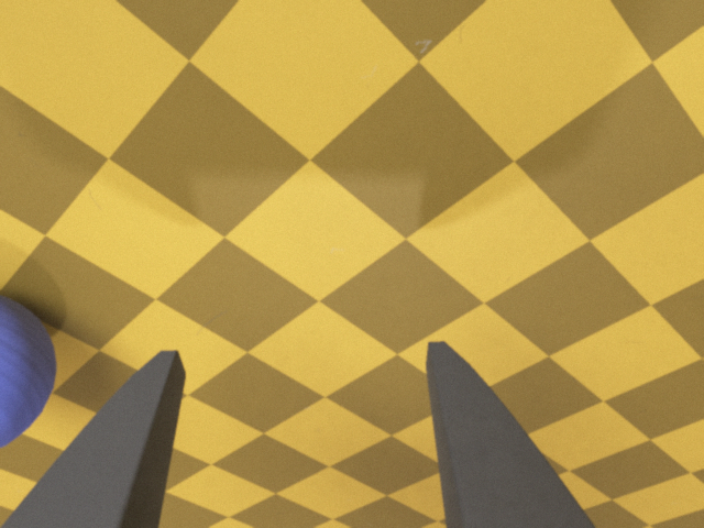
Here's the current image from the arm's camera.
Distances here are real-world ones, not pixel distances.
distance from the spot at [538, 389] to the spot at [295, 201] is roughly 4.0 inches
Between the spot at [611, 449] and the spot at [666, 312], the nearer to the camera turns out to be the spot at [666, 312].
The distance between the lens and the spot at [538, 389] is 7.2 inches.
